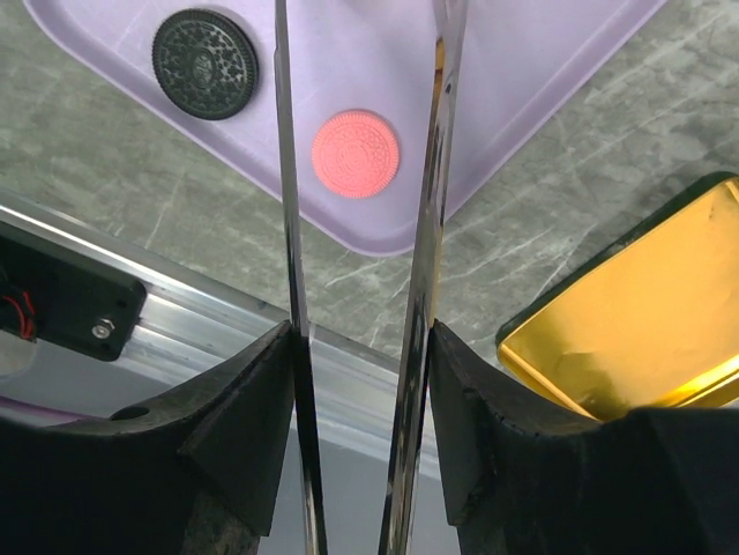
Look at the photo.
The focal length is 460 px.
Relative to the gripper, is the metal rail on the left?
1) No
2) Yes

2

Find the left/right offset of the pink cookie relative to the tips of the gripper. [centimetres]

left: 0.7 centimeters

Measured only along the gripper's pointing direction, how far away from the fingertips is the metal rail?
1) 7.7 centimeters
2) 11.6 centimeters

1

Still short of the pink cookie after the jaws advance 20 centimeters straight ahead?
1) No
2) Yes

1

